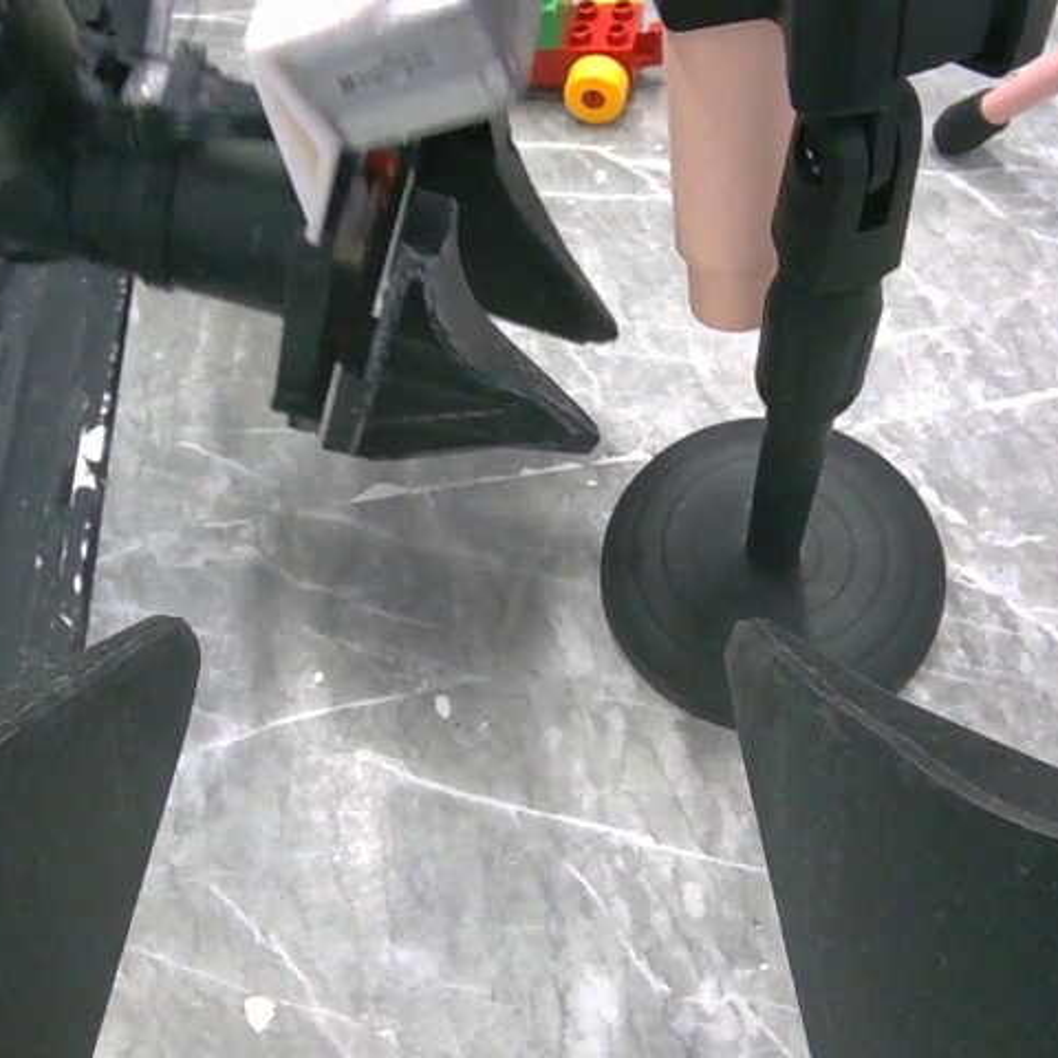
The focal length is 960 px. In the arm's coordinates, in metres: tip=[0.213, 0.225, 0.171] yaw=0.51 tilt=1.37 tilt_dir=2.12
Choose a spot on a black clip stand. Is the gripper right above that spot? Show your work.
Black clip stand: pixel (834, 567)
Where the gripper would land: (561, 841)
Gap right in the picture ≈ 0.091 m
Gap up in the picture ≈ 0.079 m
Picture right, in the arm's axes = (cos(yaw), sin(yaw)) = (cos(0.51), sin(0.51)) = (0.873, 0.488)
Picture up, in the arm's axes = (-sin(yaw), cos(yaw)) = (-0.488, 0.873)
Move = gap right · picture right + gap up · picture up = 0.091 · (0.873, 0.488) + 0.079 · (-0.488, 0.873) = (0.041, 0.113) m
New position = tip + move = (0.213, 0.225) + (0.041, 0.113) = (0.254, 0.338) m
Length of the move = √(0.041² + 0.113²) = 0.120 m
Lined up (within 0.02 m)? 0.120 ≥ 0.02, so no
